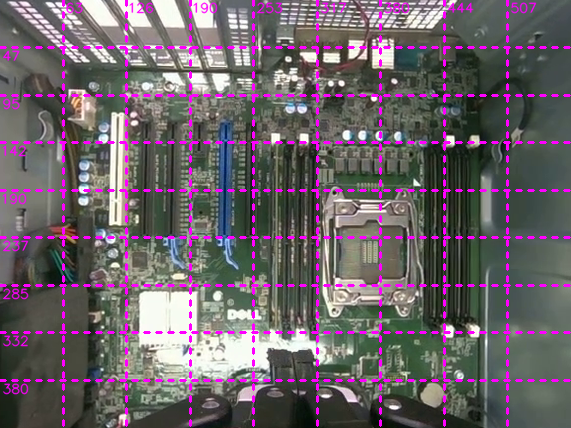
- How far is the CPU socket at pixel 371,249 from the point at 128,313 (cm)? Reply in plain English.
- About 20 cm, straight-line.
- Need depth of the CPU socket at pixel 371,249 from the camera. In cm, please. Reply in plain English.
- Its depth is about 31 cm.
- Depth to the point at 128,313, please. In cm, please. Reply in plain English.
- Somewhere near 30 cm.
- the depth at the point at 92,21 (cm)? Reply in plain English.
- Close to 24 cm.
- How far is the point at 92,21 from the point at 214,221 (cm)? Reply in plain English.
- Best guess: 16 cm.
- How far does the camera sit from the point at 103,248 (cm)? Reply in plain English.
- Close to 30 cm.
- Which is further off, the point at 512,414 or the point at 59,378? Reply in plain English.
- The point at 512,414 is farther.
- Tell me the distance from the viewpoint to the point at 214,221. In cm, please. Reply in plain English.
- About 31 cm from the camera.
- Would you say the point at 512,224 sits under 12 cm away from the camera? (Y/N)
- N.
